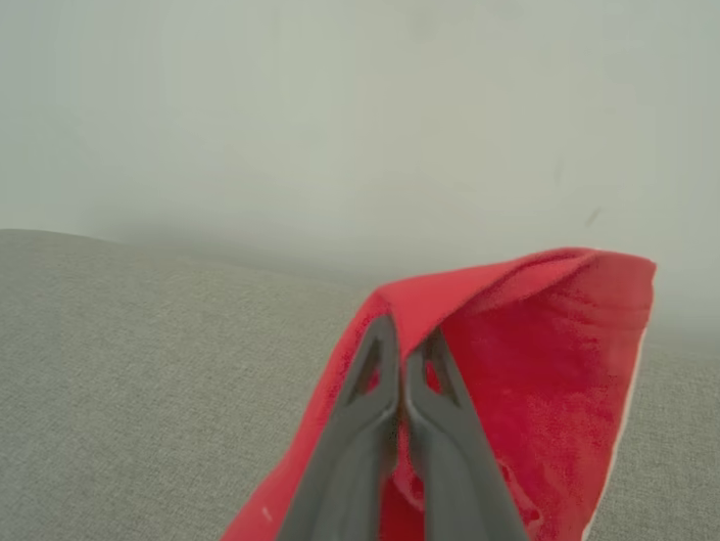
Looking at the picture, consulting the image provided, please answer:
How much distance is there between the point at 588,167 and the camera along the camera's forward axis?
0.35 meters

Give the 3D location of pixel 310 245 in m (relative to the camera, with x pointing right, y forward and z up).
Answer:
(-0.048, 0.519, 0.024)

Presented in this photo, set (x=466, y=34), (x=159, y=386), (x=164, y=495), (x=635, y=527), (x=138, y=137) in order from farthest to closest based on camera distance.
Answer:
(x=138, y=137) → (x=466, y=34) → (x=159, y=386) → (x=164, y=495) → (x=635, y=527)

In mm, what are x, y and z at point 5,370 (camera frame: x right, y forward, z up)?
(-211, 317, -60)

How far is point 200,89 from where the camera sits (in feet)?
1.54

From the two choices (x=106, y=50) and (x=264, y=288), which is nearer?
(x=264, y=288)

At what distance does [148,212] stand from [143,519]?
0.45m

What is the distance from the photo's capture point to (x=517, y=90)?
34.1 cm

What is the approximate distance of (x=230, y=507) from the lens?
0.717 ft

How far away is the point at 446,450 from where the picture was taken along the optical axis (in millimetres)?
69

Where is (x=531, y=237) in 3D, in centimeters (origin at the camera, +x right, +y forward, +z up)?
(14.0, 39.8, 2.7)

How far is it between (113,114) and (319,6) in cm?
27.1

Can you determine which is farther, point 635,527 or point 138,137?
point 138,137

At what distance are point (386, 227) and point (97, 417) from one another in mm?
275

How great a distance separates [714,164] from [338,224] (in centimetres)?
30.9

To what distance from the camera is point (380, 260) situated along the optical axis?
0.49 metres

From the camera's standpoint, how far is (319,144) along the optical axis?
0.44 m

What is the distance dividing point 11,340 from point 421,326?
13.45 inches

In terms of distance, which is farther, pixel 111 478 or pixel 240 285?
pixel 240 285

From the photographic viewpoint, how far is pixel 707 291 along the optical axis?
1.155 ft

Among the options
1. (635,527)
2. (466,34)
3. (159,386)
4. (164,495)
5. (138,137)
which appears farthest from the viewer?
(138,137)

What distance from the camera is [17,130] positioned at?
0.63 meters

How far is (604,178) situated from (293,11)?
25.4cm
